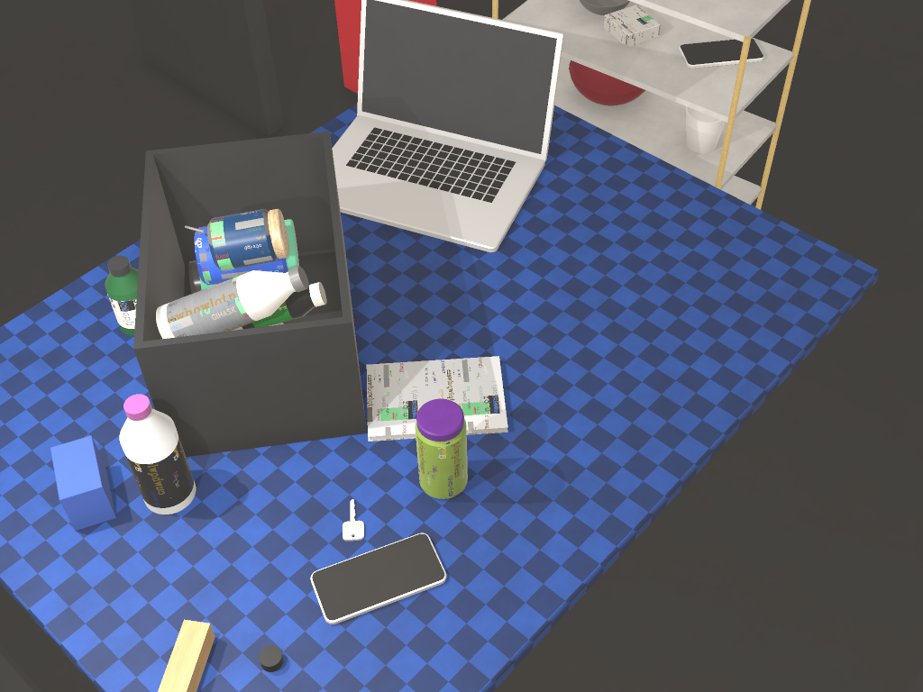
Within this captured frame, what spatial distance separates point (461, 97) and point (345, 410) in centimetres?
66.4

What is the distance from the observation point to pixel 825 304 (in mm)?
1646

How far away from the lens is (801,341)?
1.596 meters

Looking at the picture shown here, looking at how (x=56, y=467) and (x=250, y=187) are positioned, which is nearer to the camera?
(x=56, y=467)

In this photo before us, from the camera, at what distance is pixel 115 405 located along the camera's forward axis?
1.542 m

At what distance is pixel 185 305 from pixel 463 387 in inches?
15.58

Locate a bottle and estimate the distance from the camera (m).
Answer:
(156,457), 1.332 m

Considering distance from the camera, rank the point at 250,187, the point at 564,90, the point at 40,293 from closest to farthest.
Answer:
the point at 250,187 < the point at 564,90 < the point at 40,293

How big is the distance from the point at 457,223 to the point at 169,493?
64.1 cm

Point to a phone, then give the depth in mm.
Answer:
[378,578], 1343 mm

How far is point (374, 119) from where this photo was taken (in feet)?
6.389

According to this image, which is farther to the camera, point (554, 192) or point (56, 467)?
point (554, 192)

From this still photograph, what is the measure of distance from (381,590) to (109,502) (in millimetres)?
365

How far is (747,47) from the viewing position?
1.882 m

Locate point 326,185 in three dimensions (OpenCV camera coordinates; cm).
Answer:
(-20.0, -23.9, 164.6)

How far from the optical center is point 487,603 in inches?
52.24

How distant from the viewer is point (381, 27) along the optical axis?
1.857 m

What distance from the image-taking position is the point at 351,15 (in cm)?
301.8

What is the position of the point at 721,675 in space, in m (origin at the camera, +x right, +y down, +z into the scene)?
(0.472, 0.598, 2.013)
